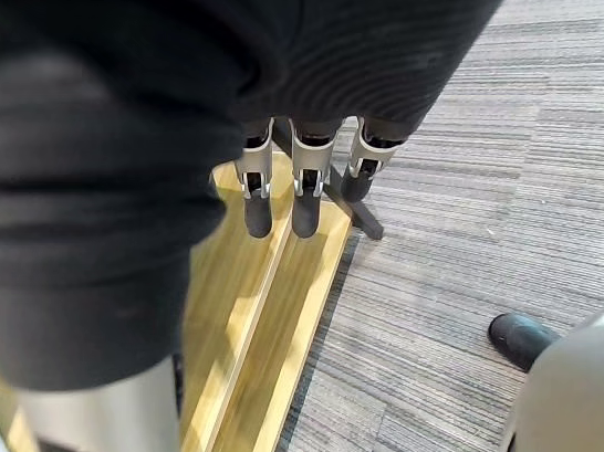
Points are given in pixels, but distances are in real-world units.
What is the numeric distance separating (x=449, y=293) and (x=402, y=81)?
524 millimetres

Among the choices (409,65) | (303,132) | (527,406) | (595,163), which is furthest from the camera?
(595,163)

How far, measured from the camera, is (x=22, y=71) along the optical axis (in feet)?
0.112

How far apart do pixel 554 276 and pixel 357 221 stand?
27.8cm

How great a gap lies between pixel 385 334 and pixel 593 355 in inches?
17.37

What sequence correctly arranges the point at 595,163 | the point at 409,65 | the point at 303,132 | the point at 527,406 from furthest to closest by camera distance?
the point at 595,163 → the point at 527,406 → the point at 303,132 → the point at 409,65

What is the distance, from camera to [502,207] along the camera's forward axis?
1.743ft

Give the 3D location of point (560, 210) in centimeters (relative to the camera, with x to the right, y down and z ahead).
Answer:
(36.6, -2.1, 49.7)

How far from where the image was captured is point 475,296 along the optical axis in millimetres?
515

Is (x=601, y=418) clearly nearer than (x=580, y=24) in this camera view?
Yes

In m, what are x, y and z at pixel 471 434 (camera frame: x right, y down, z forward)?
(0.237, 0.293, 0.469)

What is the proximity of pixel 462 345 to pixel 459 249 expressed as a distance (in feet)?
0.480

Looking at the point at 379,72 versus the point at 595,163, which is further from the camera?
the point at 595,163

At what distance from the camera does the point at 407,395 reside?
51.9 cm

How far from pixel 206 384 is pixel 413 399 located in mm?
327

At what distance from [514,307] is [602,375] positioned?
409mm

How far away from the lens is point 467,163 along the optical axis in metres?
0.574

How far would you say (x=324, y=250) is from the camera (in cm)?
54.4

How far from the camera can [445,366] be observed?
508 millimetres

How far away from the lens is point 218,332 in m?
0.379

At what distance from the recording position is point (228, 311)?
38.3 cm

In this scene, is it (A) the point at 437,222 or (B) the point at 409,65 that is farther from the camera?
(A) the point at 437,222

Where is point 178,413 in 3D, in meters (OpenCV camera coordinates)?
(-0.025, 0.038, 0.065)
